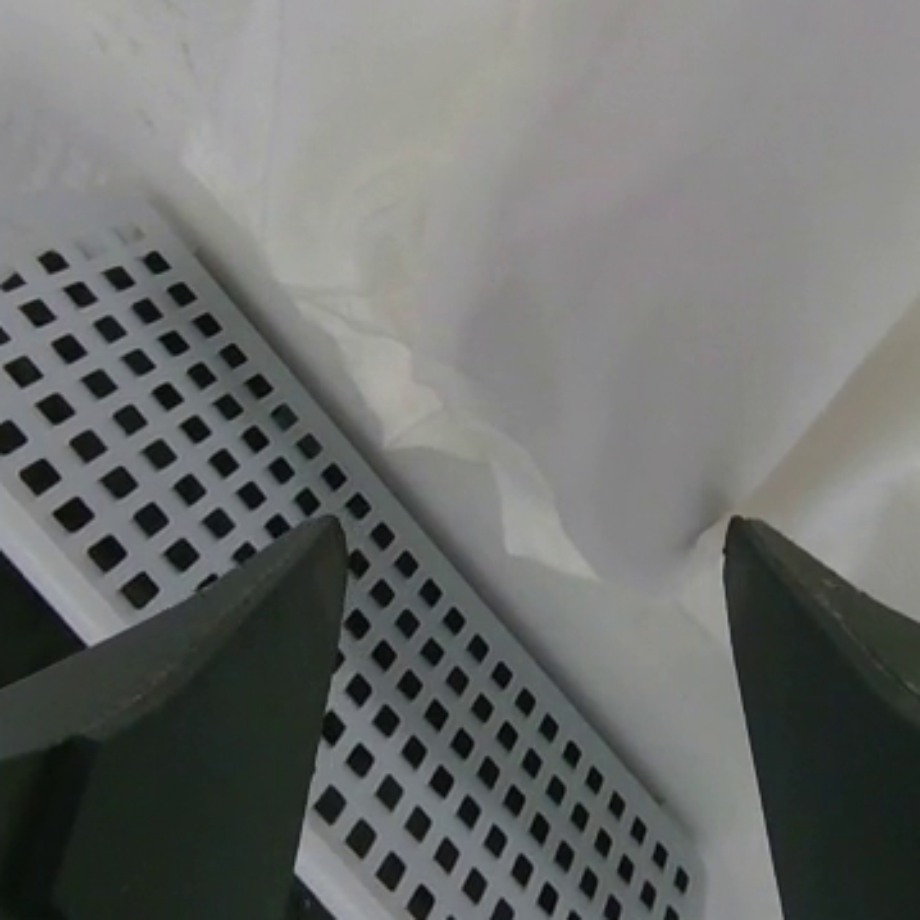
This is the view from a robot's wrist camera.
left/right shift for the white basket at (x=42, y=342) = 4.3 inches to the left
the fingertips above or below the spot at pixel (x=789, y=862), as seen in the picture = above
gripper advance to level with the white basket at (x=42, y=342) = 2.9 inches
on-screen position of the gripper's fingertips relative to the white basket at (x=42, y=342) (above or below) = below
